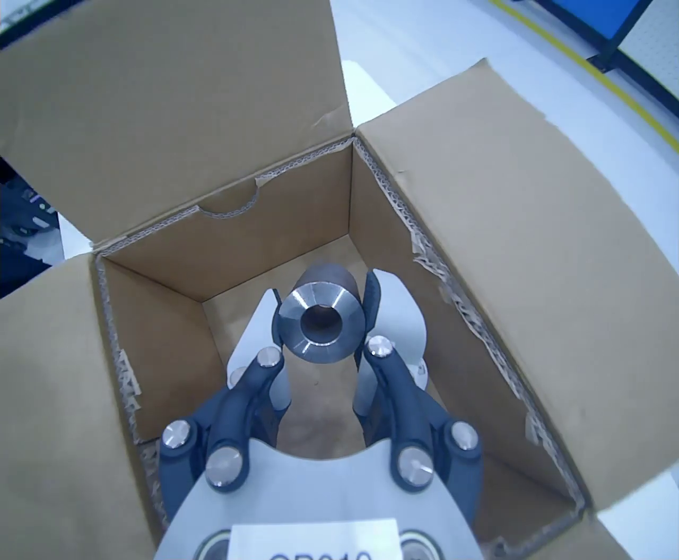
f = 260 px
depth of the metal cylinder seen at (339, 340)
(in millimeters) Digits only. 104
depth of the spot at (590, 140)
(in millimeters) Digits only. 1221
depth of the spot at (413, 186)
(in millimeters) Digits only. 189
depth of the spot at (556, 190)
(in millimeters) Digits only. 169
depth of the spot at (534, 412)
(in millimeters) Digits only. 146
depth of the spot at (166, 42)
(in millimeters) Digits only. 132
